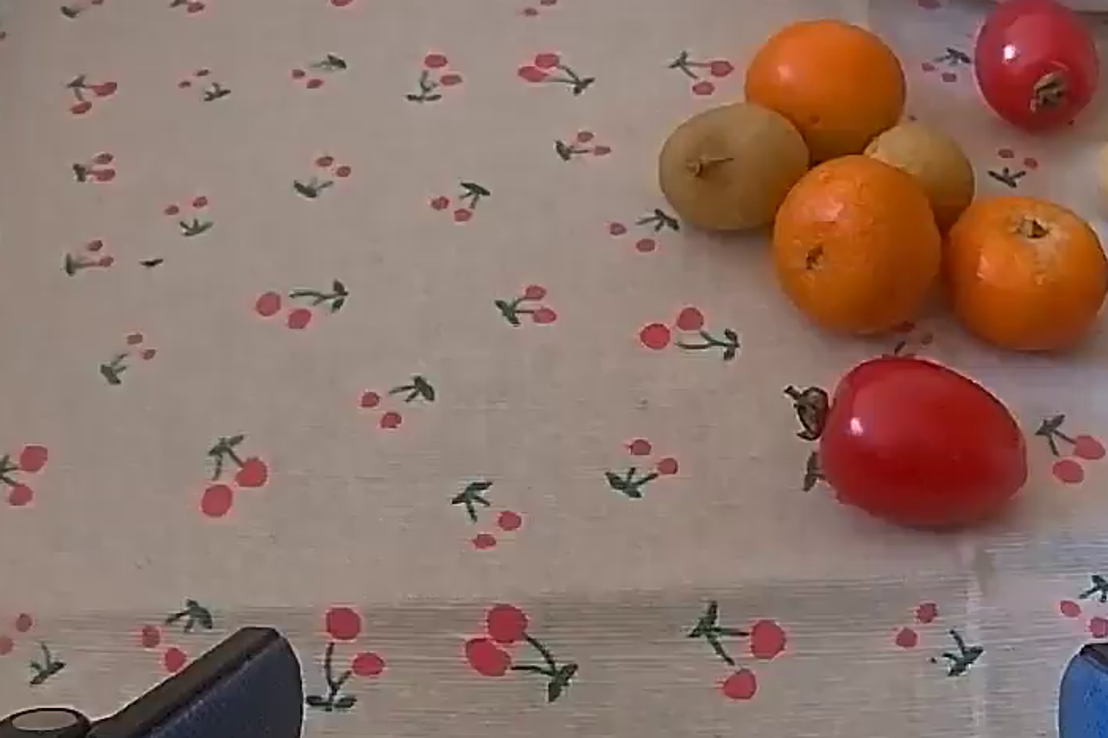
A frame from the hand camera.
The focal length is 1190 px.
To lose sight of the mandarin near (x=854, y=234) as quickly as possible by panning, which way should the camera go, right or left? left
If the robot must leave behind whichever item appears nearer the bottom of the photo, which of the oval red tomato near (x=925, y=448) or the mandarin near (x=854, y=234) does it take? the mandarin
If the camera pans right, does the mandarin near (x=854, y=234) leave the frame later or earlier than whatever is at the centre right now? later
